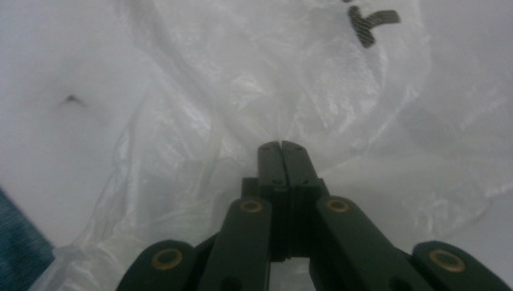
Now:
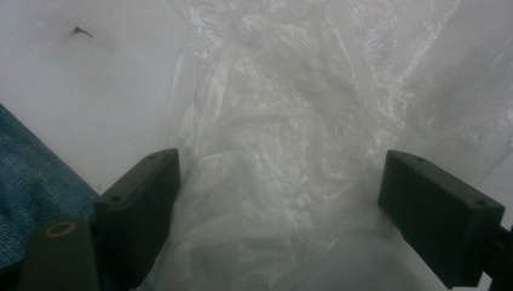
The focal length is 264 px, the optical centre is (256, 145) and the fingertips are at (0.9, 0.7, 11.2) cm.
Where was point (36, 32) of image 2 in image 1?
[29, 96]
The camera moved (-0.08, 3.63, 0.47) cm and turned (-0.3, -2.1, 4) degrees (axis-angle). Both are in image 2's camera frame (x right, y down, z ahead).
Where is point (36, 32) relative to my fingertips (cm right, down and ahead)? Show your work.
Same point in image 1: (29, 96)
Lens distortion: small
With the camera's turn undone = (29, 96) rotated by (0.3, 2.1, -4) degrees = (42, 111)
Shift in y = 111 − 32 = 79 px
Pixels from centre = 111 − 145 = -34 px
Depth = (focal length × move down − pixels from centre × move ahead) ÷ shift = (264 × 3.63 − (-34) × 0.47) ÷ 79 = (958.32 − (-15.98)) ÷ 79 = 974.3 ÷ 79 = 12.3 cm
Right of the camera = (x − centre x) × depth ÷ focal length = (36 − 256) × 12.3 ÷ 264 = -10.2 cm
Down from the camera = (y − centre y) × depth ÷ focal length = (32 − 145) × 12.3 ÷ 264 = -5.3 cm
From the fingertips = (right, down, depth) − fingertips = (-10.2, -5.3, 12.3) − (0.9, 0.7, 11.2) = (-11.1, -6.0, 1.1) cm
Between the fingers? no
